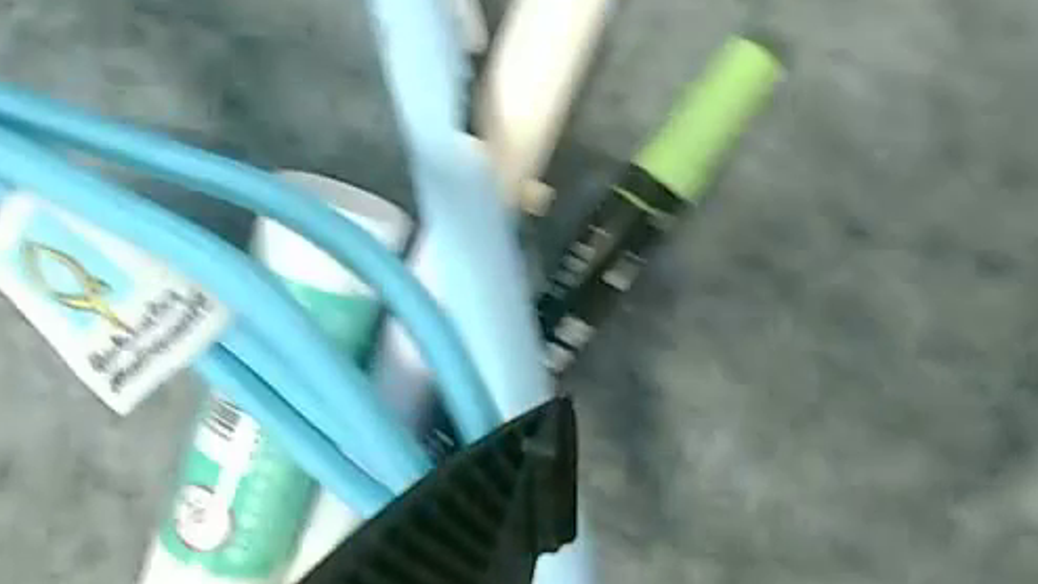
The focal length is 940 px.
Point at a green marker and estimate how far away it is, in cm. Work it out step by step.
Position in the image: (673, 169)
Endpoints: (544, 335), (766, 49)
Size in the image = √((766 − 544)² + (335 − 49)²) = 362 px
Physical size ≈ 5.7 cm
Distance = focal length × physical size / size in the image = 940 × 5.7 / 362 = 14.8 cm
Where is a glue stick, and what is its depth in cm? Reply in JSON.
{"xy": [225, 540], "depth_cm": 14.5}
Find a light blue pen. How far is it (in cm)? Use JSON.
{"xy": [467, 246], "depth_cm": 13.9}
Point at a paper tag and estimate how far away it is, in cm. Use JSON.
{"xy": [95, 284], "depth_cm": 13.2}
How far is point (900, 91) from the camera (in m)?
0.15
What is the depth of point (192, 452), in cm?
14.4
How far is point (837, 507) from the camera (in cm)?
16.5
